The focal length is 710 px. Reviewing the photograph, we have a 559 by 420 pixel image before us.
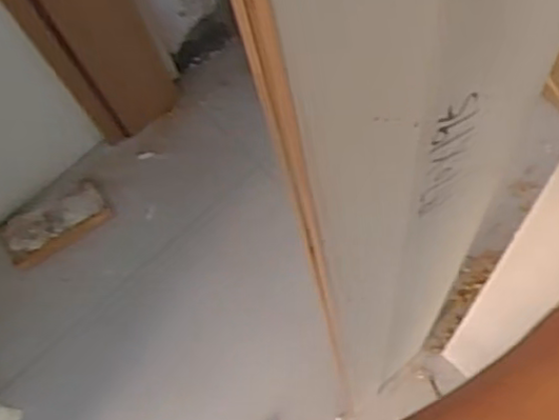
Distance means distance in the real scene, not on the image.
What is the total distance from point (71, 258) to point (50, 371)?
0.232 m

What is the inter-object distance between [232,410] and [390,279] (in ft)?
3.147

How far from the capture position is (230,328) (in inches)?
59.12

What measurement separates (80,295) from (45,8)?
1.896ft

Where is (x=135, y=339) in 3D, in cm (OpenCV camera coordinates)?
(-29.4, 27.0, 150.8)

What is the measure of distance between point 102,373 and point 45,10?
2.265ft

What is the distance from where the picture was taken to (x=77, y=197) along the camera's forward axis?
157.0cm

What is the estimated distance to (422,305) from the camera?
75.0 centimetres

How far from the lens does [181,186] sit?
1.553 meters

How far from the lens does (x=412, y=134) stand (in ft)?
1.027

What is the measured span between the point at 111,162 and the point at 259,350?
1.656 ft

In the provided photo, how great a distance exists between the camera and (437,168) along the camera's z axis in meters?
0.433

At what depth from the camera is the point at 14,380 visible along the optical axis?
1.392 metres

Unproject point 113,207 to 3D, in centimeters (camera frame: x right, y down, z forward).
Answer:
(-34.4, 0.1, 157.5)

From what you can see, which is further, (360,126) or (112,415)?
(112,415)

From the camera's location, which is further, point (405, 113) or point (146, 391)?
point (146, 391)

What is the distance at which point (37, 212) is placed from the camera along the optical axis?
1545 millimetres

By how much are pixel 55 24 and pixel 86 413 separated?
721 millimetres

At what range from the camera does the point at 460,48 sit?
29.9cm

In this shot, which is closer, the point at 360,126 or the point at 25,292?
the point at 360,126

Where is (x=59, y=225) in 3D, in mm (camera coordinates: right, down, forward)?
(-444, 38, 1545)
